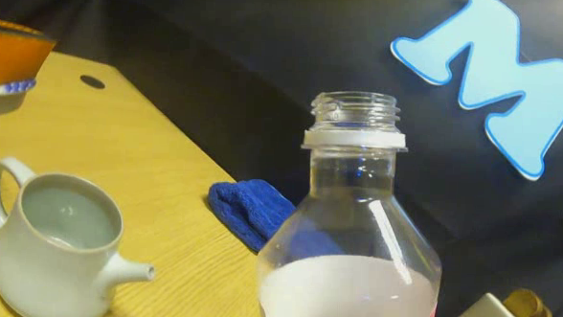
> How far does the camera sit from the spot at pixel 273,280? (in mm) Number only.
76
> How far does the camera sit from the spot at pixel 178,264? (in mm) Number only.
267
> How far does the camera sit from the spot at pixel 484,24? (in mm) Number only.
395
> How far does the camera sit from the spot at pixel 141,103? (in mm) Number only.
623
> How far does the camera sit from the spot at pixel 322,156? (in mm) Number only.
88
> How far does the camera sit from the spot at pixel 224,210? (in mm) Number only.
390
